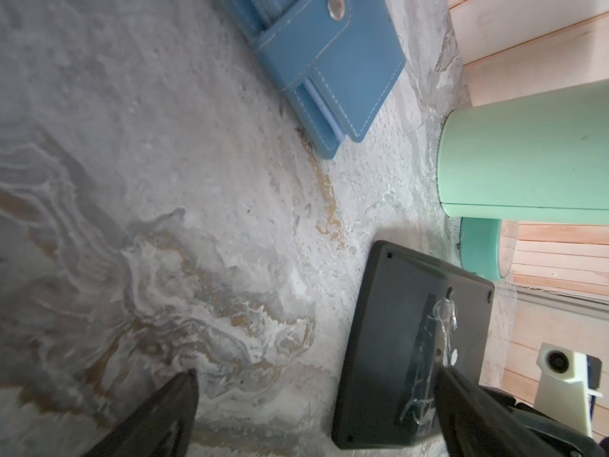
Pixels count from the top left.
Input: What planar nudge makes the fingers point straight at the blue wallet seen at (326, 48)? A rough figure will do.
Output: 0.00 metres right, 0.11 metres up
Input: Tell me whether the jaws would still fall short of the blue wallet once pushed 0.1 metres along their axis.
Output: No
